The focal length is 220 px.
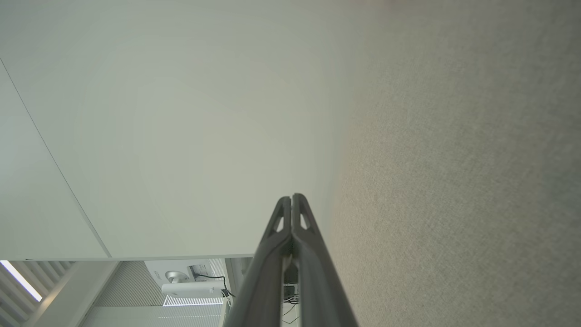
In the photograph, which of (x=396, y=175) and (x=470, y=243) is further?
(x=396, y=175)

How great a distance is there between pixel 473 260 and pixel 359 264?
0.627ft

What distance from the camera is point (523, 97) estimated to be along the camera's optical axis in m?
0.111

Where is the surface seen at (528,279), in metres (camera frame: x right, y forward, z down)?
(0.123, 0.109, 0.051)

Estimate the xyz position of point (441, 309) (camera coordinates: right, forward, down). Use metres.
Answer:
(0.115, 0.166, 0.097)

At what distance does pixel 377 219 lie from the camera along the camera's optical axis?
0.264 metres

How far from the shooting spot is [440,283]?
16.7cm

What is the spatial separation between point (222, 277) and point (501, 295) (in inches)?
56.10

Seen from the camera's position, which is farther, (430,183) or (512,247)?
(430,183)

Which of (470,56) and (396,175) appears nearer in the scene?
(470,56)

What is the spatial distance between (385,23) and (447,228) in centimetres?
23.5

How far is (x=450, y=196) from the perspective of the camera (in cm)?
15.8

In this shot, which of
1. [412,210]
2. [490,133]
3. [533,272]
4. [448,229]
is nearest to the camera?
[533,272]

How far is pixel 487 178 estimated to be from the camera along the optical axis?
131mm

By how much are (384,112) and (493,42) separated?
5.04 inches

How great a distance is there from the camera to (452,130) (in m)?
0.156

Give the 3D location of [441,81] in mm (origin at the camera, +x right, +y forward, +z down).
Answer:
(115, 166, -76)

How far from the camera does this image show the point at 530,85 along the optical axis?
0.107 metres

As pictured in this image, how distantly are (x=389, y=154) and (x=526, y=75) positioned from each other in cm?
13.3

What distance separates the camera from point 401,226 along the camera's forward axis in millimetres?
216

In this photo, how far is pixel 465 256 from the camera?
146 millimetres

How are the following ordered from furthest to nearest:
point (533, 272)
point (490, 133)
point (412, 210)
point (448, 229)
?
point (412, 210)
point (448, 229)
point (490, 133)
point (533, 272)
